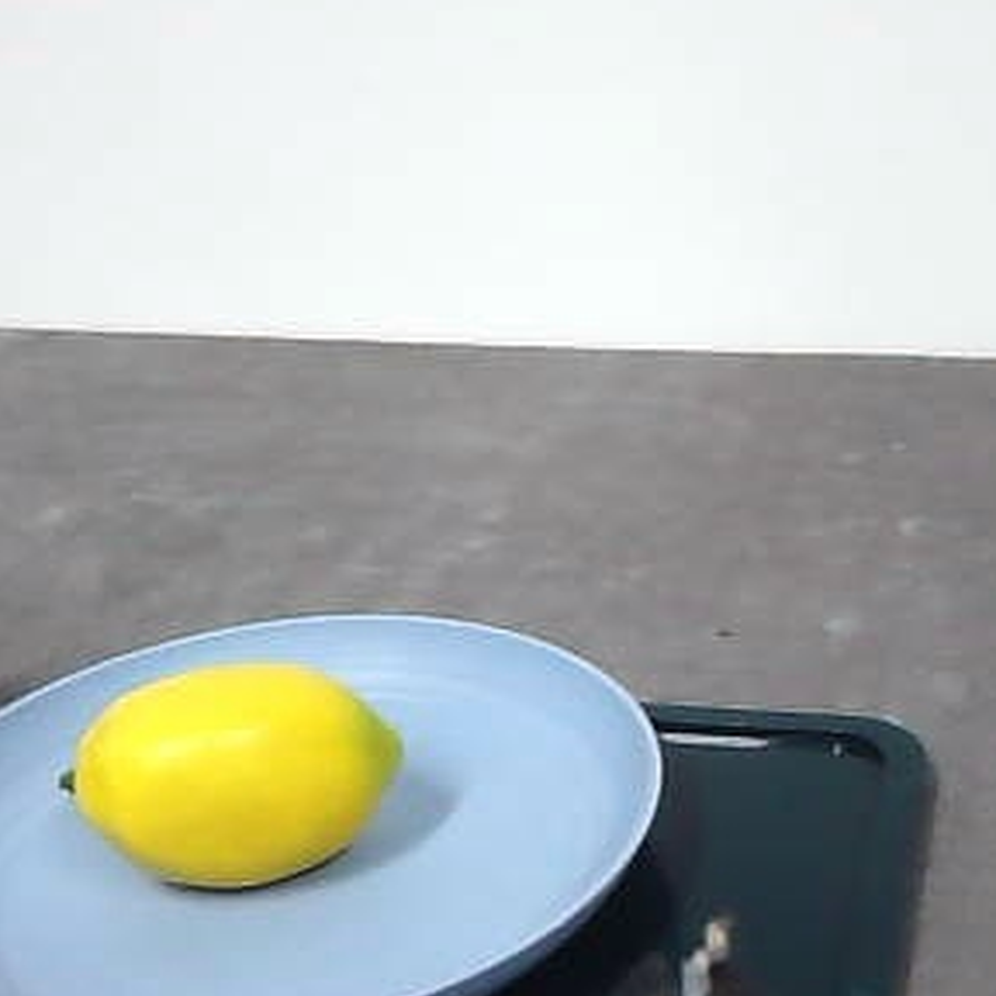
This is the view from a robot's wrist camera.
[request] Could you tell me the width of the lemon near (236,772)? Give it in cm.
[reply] Roughly 7.6cm.
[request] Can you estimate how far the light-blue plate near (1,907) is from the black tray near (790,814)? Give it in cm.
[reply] Best guess: 20.7cm.
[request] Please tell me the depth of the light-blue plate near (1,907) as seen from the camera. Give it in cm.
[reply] 39.8cm from the camera.
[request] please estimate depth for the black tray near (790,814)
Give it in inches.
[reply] Approximately 17.0in.
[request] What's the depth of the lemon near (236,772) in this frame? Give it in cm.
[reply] Roughly 37.6cm from the viewpoint.
